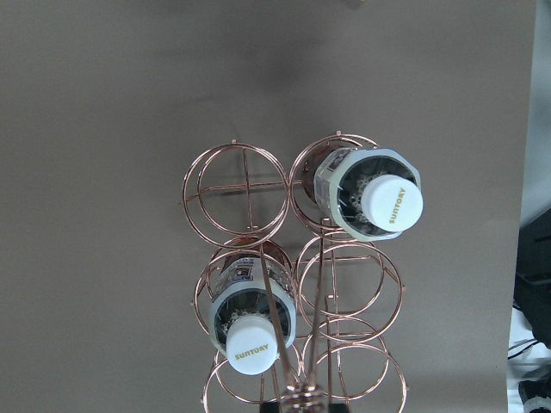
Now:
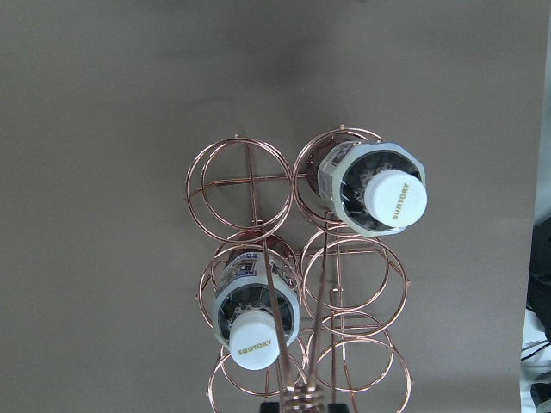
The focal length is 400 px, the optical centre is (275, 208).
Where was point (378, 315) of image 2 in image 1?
[373, 321]
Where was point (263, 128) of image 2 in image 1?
[260, 134]
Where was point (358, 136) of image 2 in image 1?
[353, 143]
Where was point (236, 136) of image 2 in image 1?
[233, 141]
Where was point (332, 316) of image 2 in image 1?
[328, 322]
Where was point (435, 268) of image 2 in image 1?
[427, 271]
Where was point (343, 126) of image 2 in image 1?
[339, 133]
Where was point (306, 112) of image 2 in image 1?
[303, 118]
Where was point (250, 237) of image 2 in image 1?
[245, 242]
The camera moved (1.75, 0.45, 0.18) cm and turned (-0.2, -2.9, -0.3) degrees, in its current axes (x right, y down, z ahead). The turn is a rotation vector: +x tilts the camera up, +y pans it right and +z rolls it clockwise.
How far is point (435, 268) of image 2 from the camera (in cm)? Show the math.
Match in image 1: (427, 271)
Lens distortion: small
Corrected for the turn = (427, 271) rotated by (0.2, 2.9, 0.3) degrees = (450, 272)
Parallax in x = 450 − 435 = 15 px
Pixels from centre = 450 − 275 = 175 px
Depth = (focal length × move right − pixels from centre × move ahead) / parallax = (400 × 1.75 − 175 × 0.18) / 15 = (700 − 31.5) / 15 = 668.5 / 15 = 44.6 cm
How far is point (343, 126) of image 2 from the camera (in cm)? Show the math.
Match in image 1: (339, 133)
Lens distortion: small
Corrected for the turn = (339, 133) rotated by (0.2, 2.9, 0.3) degrees = (360, 131)
Parallax in x = 360 − 343 = 17 px
Pixels from centre = 360 − 275 = 85 px
Depth = (focal length × move right − pixels from centre × move ahead) / parallax = (400 × 1.75 − 85 × 0.18) / 17 = (700 − 15.3) / 17 = 684.7 / 17 = 40.3 cm
